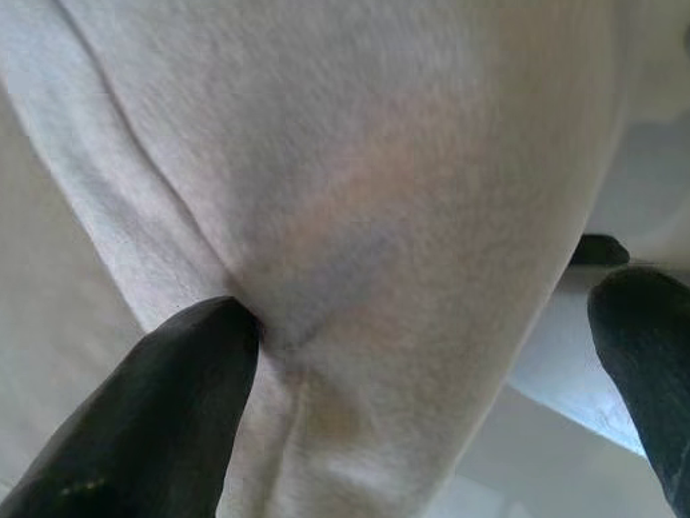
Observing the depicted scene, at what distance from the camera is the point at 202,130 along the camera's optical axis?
0.08 metres

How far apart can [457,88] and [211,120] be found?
3.5 centimetres

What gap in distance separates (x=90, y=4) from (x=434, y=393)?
0.07 metres

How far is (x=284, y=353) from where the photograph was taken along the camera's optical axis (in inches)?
3.72

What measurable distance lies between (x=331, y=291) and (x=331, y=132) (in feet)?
0.08

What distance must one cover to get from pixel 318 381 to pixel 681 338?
2.20 inches

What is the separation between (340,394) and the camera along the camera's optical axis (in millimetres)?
92

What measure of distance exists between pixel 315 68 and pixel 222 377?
0.147 feet

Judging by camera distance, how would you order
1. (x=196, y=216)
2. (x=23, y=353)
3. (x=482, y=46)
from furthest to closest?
(x=23, y=353), (x=196, y=216), (x=482, y=46)

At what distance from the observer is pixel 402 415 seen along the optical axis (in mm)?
90

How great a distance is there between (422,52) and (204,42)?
1.13 inches

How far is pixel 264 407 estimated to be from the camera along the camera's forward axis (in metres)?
0.10

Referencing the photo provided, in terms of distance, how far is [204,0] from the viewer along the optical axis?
6.9cm

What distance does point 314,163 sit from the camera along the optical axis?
0.08 metres

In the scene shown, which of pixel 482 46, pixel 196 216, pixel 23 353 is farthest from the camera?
pixel 23 353

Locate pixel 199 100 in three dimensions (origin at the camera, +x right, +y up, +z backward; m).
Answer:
(-0.020, 0.022, -0.077)

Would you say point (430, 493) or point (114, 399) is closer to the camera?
point (114, 399)

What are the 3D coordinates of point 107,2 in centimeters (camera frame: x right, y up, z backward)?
(-3.1, 3.4, -7.2)

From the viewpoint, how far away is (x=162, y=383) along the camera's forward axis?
0.07 meters

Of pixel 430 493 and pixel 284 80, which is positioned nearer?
pixel 284 80

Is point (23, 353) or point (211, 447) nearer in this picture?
point (211, 447)

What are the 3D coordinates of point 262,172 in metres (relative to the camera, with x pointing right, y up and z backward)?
(-0.012, 0.013, -0.080)

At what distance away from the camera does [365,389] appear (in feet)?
0.29
